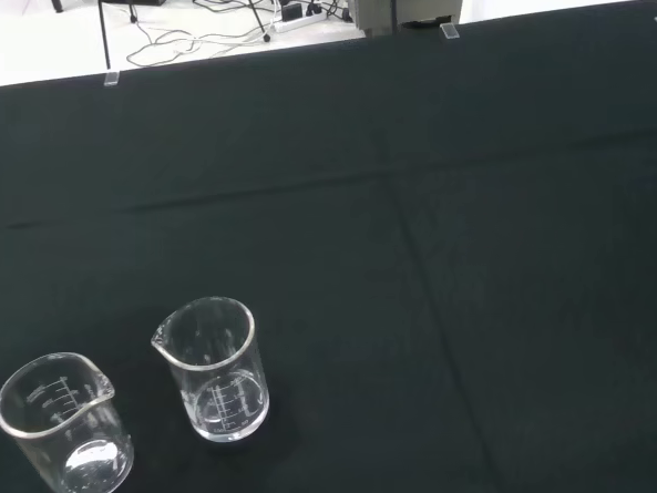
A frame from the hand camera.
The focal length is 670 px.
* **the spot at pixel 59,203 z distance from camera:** 767 mm.
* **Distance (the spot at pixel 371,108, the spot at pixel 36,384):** 549 mm.
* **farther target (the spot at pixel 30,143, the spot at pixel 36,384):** The spot at pixel 30,143.
